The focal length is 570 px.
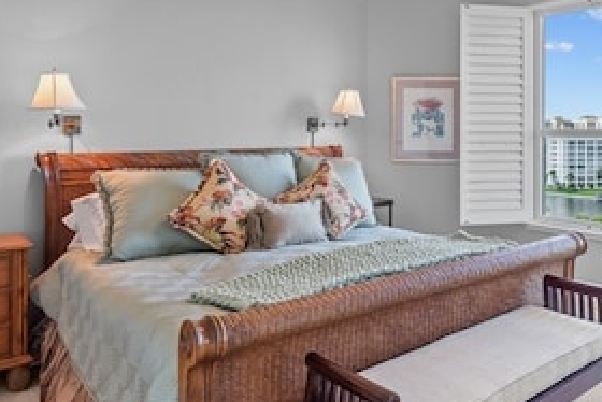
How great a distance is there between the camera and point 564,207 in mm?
4317

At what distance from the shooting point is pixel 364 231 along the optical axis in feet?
11.8

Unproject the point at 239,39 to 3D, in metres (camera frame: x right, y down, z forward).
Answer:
(-0.42, -1.19, 4.22)

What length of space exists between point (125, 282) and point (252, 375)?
969 mm

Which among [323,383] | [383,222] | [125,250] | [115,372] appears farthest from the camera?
[383,222]

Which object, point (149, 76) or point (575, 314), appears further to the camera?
point (149, 76)

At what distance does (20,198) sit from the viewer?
3.62 meters

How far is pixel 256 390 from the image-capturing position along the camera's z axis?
1.91 metres

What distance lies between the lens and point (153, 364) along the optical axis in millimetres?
2006

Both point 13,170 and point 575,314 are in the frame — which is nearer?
point 575,314

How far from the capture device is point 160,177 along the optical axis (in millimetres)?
3365

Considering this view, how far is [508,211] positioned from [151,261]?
110 inches

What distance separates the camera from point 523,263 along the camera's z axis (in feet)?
8.13

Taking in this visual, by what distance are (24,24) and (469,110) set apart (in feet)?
9.96

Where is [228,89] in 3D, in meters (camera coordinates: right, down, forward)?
(-0.48, -0.82, 4.21)

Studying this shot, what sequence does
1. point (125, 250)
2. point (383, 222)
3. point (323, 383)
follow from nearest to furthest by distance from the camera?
point (323, 383) < point (125, 250) < point (383, 222)

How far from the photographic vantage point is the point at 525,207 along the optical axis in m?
4.44

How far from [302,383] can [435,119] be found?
316cm

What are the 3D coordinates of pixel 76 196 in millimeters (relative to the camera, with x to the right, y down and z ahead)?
(-1232, -54, 3615)

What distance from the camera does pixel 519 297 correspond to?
103 inches

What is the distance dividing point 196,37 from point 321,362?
2.83 m

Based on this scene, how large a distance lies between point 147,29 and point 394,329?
8.79 ft

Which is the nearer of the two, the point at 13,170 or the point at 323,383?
the point at 323,383
